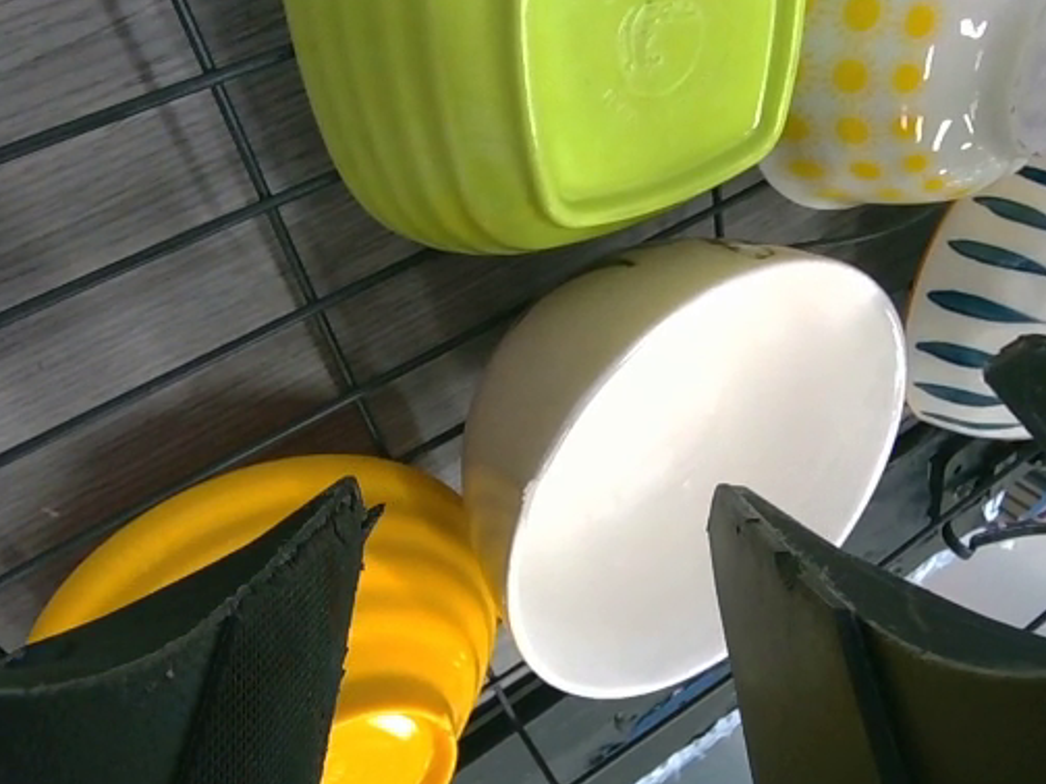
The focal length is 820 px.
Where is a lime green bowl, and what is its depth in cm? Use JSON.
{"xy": [540, 67], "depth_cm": 13.0}
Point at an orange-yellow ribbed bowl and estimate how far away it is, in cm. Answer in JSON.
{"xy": [424, 614], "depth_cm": 19.4}
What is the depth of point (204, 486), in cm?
18.5
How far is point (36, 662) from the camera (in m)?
0.069
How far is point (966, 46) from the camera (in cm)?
18.1
